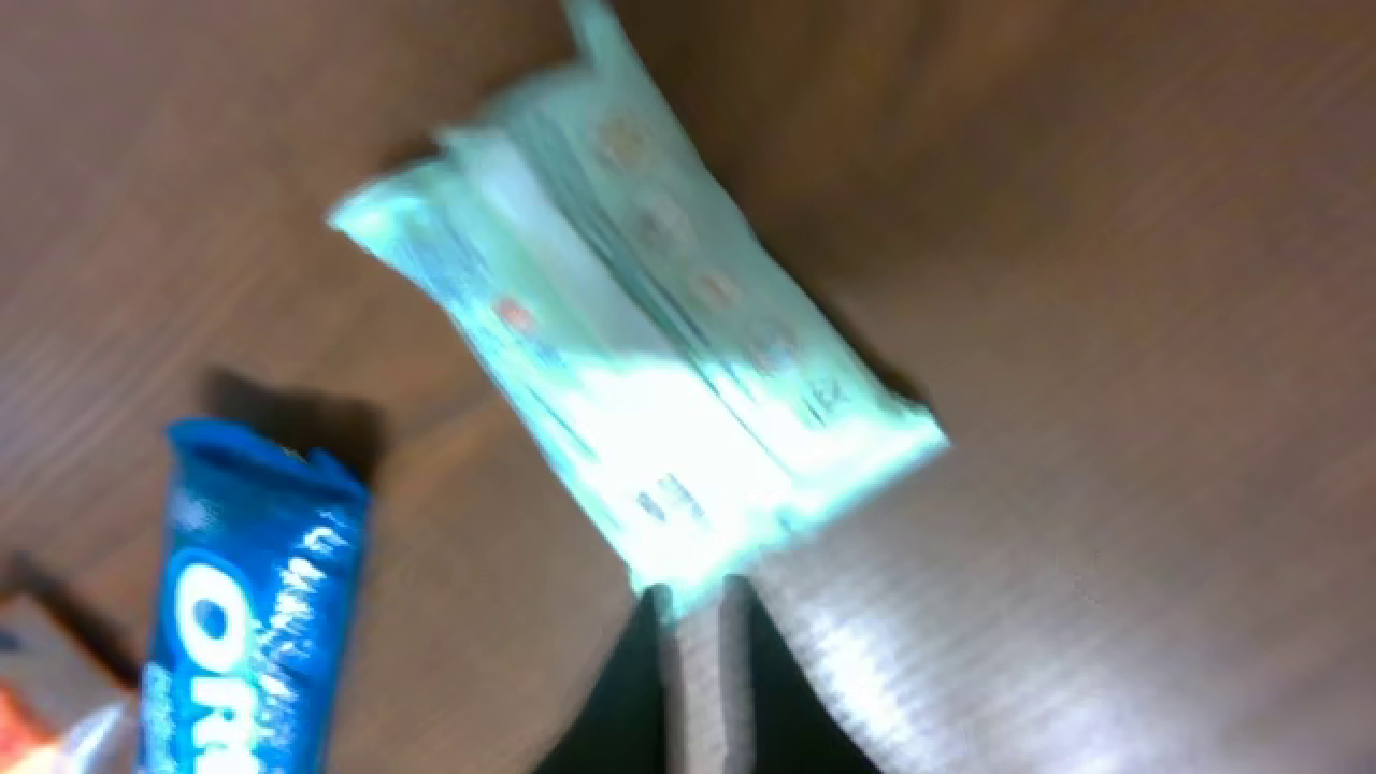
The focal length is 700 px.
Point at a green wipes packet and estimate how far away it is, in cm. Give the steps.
Location: (719, 426)
Edge pixels: (475, 123), (815, 528)
Size in pixels = √((815 − 475)² + (528 − 123)²) = 529 px
Real size ≈ 13.5 cm
Distance from the camera = focal length × real size ÷ size in pixels = 700 × 13.5 ÷ 529 = 17.9 cm
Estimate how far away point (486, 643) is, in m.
0.201
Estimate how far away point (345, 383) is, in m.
0.198
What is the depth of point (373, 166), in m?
0.187
